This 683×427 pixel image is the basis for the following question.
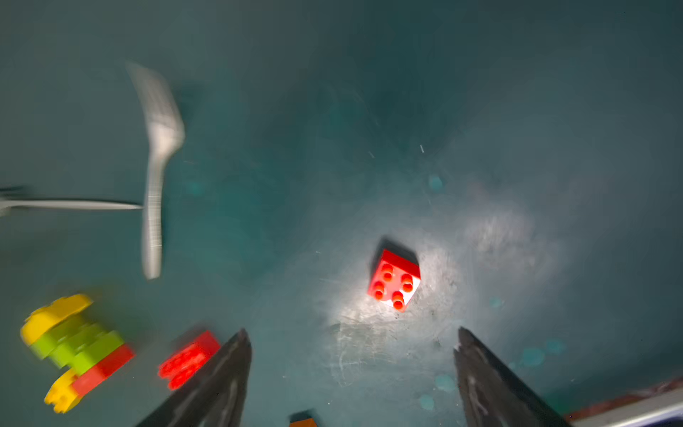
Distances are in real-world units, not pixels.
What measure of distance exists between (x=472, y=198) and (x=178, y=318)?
318 millimetres

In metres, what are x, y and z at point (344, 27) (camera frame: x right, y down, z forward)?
(-0.001, -0.117, 0.166)

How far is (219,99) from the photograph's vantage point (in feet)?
0.65

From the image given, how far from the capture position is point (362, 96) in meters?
0.17

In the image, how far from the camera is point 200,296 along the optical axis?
0.25 metres

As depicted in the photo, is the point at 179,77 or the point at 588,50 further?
the point at 179,77

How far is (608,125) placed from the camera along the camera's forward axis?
5.79 inches

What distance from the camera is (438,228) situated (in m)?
0.18

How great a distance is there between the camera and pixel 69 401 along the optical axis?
28.4 centimetres

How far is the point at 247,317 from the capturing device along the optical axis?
245mm

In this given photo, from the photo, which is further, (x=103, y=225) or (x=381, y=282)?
(x=103, y=225)

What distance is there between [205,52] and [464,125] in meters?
0.20

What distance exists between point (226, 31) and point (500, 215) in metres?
0.24

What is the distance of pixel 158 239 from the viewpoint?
0.24m

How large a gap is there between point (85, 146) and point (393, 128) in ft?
0.99

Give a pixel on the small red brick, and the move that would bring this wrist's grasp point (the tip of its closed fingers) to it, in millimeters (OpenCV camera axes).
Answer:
(395, 280), offset (37, 0, 89)

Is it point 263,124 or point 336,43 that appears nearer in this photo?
point 336,43

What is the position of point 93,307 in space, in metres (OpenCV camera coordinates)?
(-0.310, 0.112, 0.293)
